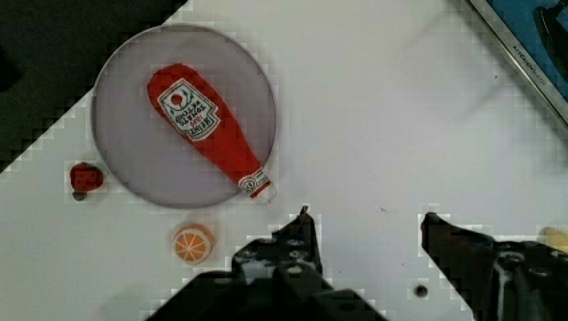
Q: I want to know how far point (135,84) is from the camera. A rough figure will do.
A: ~21 inches
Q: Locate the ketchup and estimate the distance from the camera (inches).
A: (210,131), 20 inches
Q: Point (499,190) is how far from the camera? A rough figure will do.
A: ~22 inches
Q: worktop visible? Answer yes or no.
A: yes
